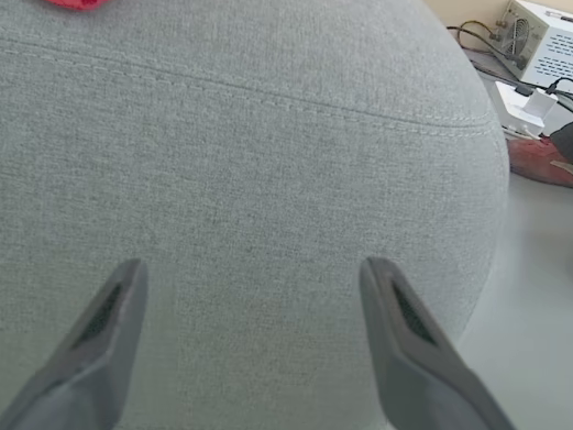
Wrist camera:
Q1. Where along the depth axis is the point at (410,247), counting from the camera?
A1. about 10.5 inches

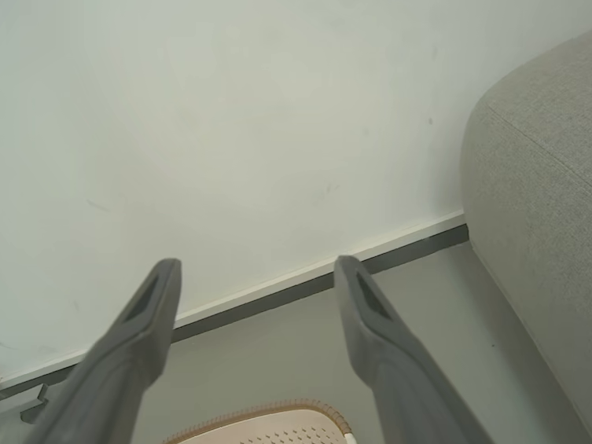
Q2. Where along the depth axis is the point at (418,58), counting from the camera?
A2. about 21.2 inches

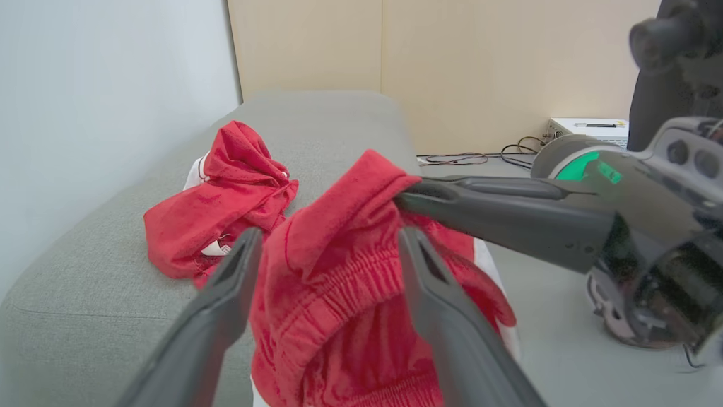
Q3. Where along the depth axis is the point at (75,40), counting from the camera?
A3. about 21.6 inches

